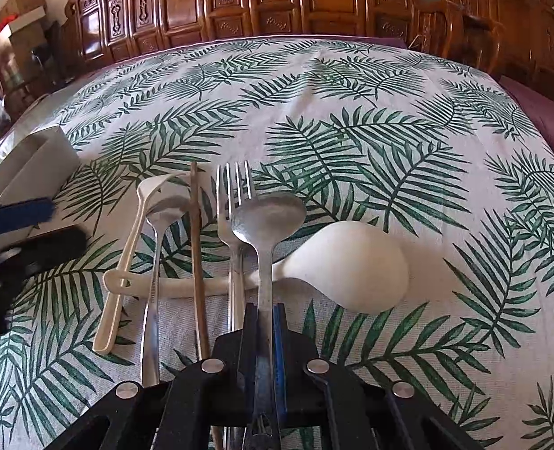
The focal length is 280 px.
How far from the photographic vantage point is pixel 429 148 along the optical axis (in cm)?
21.2

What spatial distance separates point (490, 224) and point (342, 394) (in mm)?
173

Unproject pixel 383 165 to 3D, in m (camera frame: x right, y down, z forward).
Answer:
(0.083, -0.047, 0.199)

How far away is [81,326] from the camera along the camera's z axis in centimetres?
13.3

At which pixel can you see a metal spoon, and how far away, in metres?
(266, 230), 0.147 metres

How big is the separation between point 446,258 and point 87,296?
23.2 centimetres

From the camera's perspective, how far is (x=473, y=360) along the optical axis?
104 millimetres

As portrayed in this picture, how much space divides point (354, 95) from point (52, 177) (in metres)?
0.345

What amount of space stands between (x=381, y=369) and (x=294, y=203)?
0.322 ft

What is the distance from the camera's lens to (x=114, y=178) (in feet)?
0.736

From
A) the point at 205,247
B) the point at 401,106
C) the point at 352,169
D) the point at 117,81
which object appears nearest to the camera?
the point at 205,247

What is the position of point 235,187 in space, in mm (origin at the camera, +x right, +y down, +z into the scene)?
(-30, -27, 195)

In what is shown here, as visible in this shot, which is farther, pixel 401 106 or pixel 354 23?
pixel 354 23

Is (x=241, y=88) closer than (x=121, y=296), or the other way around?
(x=121, y=296)

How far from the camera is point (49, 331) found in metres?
0.130

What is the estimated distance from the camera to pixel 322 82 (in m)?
0.309

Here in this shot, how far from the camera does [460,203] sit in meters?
0.170

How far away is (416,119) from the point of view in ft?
0.794
